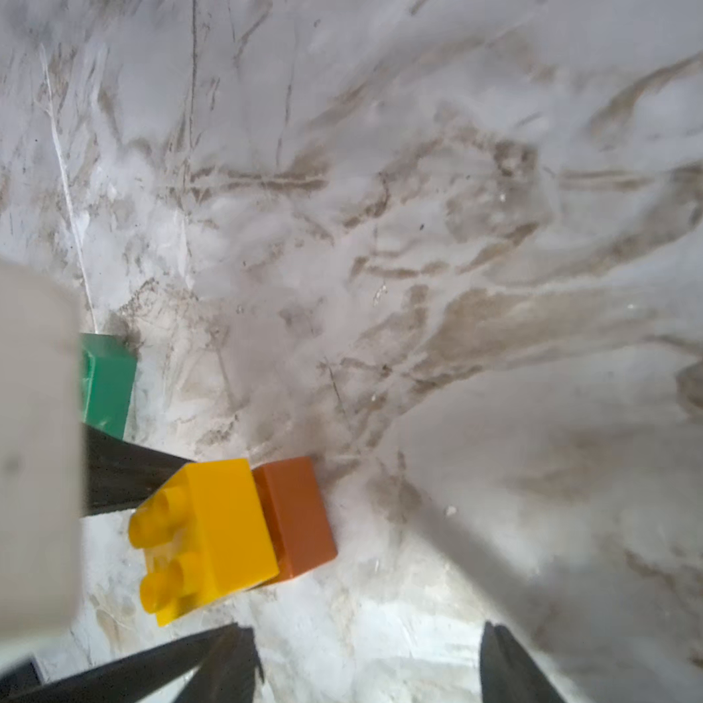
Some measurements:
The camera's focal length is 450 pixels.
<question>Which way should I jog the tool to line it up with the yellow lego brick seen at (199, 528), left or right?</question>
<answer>left</answer>
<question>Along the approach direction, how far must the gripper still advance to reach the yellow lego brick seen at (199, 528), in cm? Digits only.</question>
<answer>2.1</answer>
